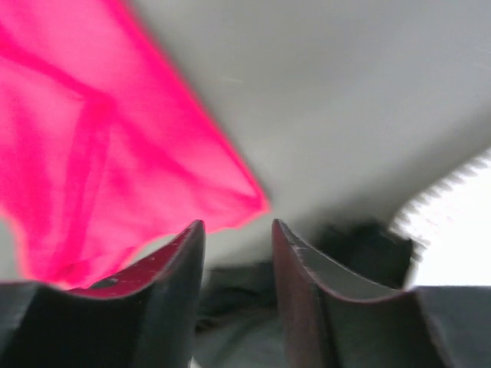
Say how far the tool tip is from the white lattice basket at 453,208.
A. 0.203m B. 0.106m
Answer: A
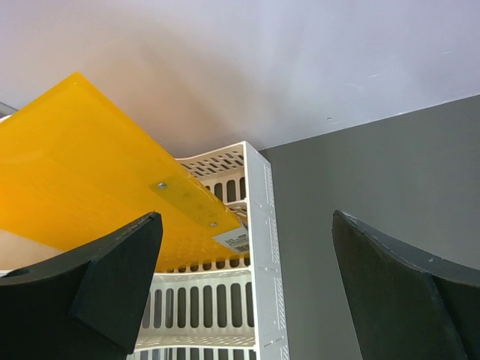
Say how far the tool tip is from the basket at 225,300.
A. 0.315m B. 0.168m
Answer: A
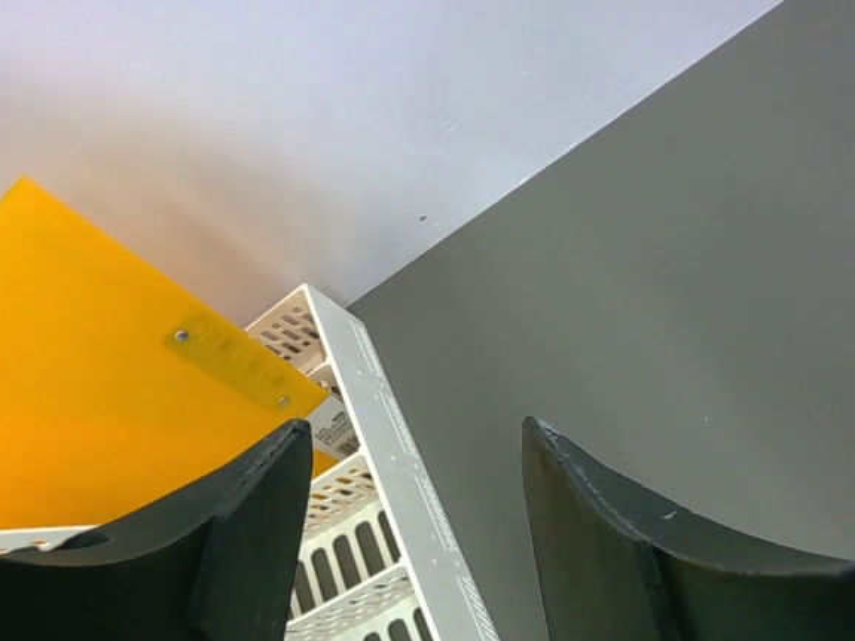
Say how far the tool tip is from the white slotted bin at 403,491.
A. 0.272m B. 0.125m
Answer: A
